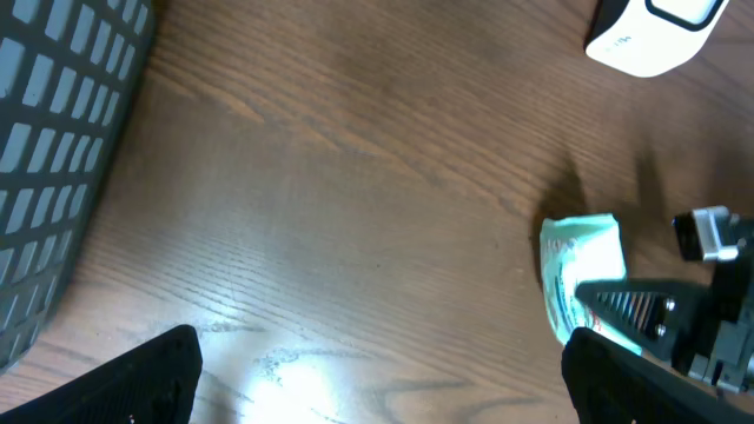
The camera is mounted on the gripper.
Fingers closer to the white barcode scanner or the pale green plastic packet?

pale green plastic packet

